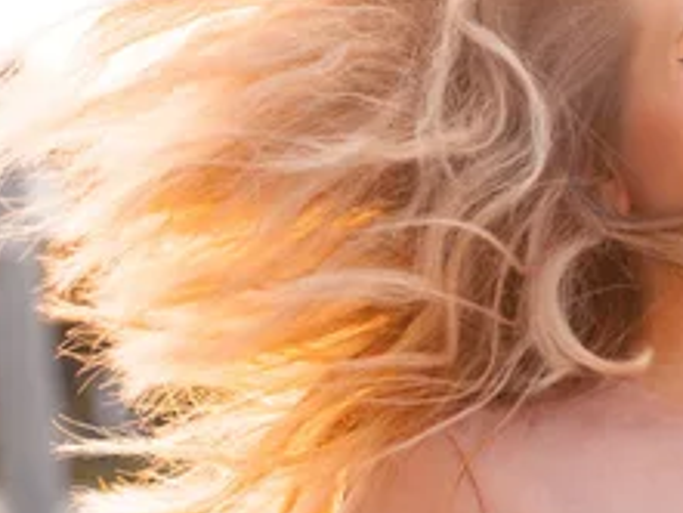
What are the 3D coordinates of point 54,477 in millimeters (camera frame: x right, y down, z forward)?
(-1242, 959, 10864)

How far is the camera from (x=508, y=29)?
1.97 metres

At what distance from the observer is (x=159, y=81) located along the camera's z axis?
1.97 metres

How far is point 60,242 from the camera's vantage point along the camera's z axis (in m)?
2.16

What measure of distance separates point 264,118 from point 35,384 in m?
8.91

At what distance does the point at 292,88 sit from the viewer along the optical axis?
191cm

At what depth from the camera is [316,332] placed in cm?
191

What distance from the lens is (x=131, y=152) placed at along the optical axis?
1941 millimetres

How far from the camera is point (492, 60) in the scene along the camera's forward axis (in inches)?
76.5

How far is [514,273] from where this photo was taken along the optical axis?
6.30ft

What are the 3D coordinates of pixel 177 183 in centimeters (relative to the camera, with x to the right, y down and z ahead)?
(-13, -6, 193)

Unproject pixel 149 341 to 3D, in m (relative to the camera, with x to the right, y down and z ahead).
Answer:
(-0.15, 0.07, 1.97)

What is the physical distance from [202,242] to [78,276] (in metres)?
0.18

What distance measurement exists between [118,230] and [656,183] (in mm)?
428

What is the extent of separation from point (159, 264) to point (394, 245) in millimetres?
189

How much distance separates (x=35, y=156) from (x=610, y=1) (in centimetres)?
50

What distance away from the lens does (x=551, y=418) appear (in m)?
1.82

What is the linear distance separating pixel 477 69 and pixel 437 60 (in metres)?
0.05
